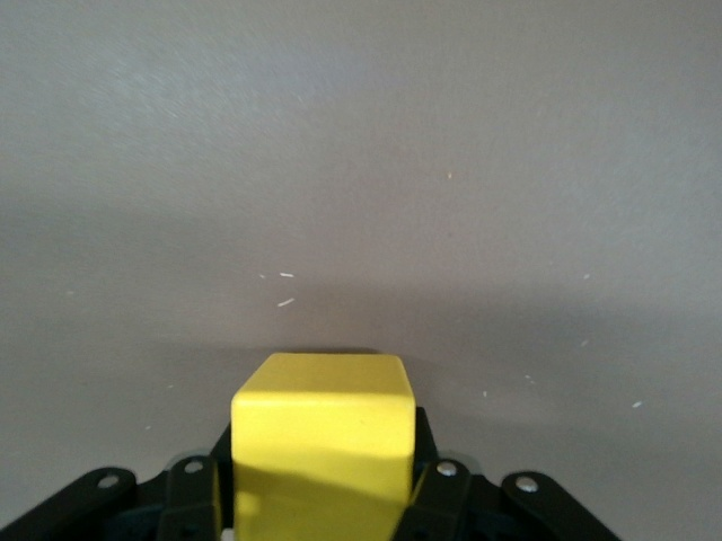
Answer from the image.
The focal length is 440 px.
The range from the camera to the yellow block seen at (322, 433) is 11.8 cm.
The range from the camera to pixel (450, 210) is 16.4 cm.
The range from the camera to pixel (349, 381) is 13.1 cm.
The range from the camera to pixel (295, 187) is 16.3 cm.
The range from the camera to pixel (70, 229) is 16.5 cm.
